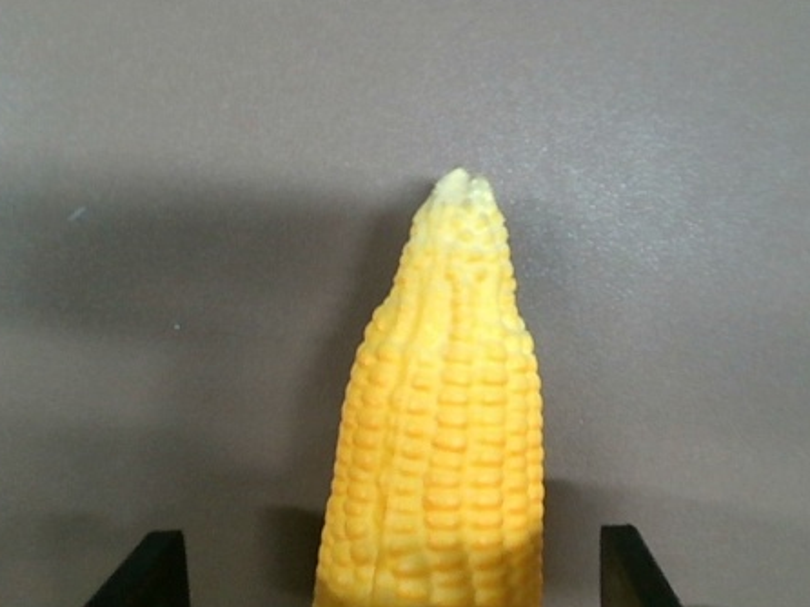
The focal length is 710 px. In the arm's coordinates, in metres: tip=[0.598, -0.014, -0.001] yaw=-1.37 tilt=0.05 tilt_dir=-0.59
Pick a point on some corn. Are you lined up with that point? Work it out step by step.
Corn: pixel (427, 600)
Going straight down, the gripper lands at: (396, 536)
Gap right in the image ≈ 0.007 m
Gap up in the image ≈ 0.004 m
Image right, in the arm's axes = (cos(yaw), sin(yaw)) = (cos(-1.37), sin(-1.37)) = (0.199, -0.980)
Image up, in the arm's axes = (-sin(yaw), cos(yaw)) = (0.980, 0.199)
Move = gap right × image right + gap up × image up = 0.007 × (0.199, -0.980) + 0.004 × (0.980, 0.199) = (0.005, -0.006) m
Goal = tip + move = (0.598, -0.014) + (0.005, -0.006) = (0.603, -0.020) m
Distance to move = √(0.005² + (-0.006)²) = 0.008 m
Lined up (within 0.02 m)? 0.008 < 0.02, so yes
